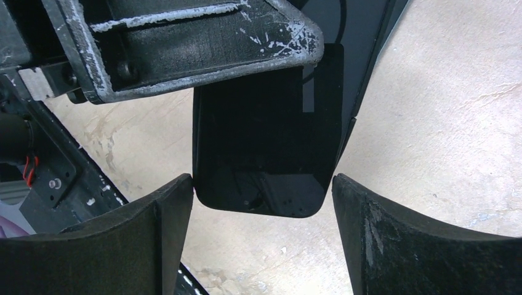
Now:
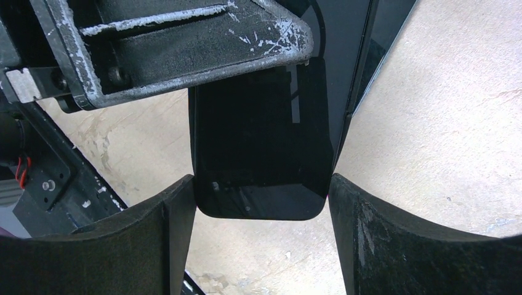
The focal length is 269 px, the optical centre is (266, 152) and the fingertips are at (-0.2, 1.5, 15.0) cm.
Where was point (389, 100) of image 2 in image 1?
[379, 103]
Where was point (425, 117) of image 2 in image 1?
[412, 118]
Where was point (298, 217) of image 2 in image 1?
[294, 213]
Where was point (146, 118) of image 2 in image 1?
[150, 120]
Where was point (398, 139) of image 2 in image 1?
[387, 139]
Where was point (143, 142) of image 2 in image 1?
[147, 142]
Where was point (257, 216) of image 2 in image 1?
[256, 211]
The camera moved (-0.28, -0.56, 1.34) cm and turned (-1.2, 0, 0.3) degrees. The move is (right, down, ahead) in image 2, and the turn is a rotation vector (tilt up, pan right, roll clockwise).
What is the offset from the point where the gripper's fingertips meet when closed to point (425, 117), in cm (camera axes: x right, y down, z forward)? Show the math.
In image 1: (412, 118)
Lens distortion: small
Corrected for the turn = (412, 118) rotated by (1.2, 0, -0.3) degrees = (412, 111)
Parallax in x = 412 - 425 = -13 px
Pixels from centre = 412 - 266 = 146 px
Depth = (focal length * move right - pixels from centre * move ahead) / parallax = (269 * (-0.28) - 146 * 1.34) / (-13) = (-75.32 - 195.64) / (-13) = -270.96 / (-13) = 20.8 cm
Right of the camera ≈ 12.5 cm
Down from the camera ≈ -2.7 cm
Offset = (right, down, depth) - fingertips = (12.5, -2.7, 20.8) - (-0.2, 1.5, 15.0) = (12.7, -4.2, 5.8) cm
Between the fingers? no
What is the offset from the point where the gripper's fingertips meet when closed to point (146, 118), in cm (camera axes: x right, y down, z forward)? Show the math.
In image 1: (150, 120)
Lens distortion: small
Corrected for the turn = (150, 120) rotated by (1.2, 0, -0.3) degrees = (150, 115)
Parallax in x = 150 - 146 = 4 px, too small to triangulate
Depth ≈ 28.2 cm
Right of the camera = (x - centre x) * depth / focal length = (146 - 266) * 28.2 / 269 = -12.6 cm
Down from the camera = (y - centre y) * depth / focal length = (118 - 152) * 28.2 / 269 = -3.6 cm
Offset = (right, down, depth) - fingertips = (-12.6, -3.6, 28.2) - (-0.2, 1.5, 15.0) = (-12.4, -5.1, 13.2) cm
Between the fingers? no
